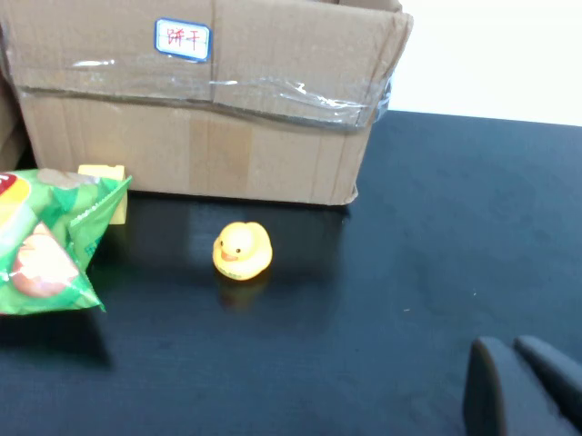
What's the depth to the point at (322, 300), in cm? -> about 43.2 centimeters
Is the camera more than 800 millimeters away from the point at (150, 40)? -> nope
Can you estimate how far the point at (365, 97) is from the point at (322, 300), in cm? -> about 16.0 centimeters
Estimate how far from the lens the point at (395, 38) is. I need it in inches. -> about 15.4 inches
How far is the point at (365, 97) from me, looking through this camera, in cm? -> about 42.0 centimeters
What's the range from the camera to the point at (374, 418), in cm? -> about 36.5 centimeters
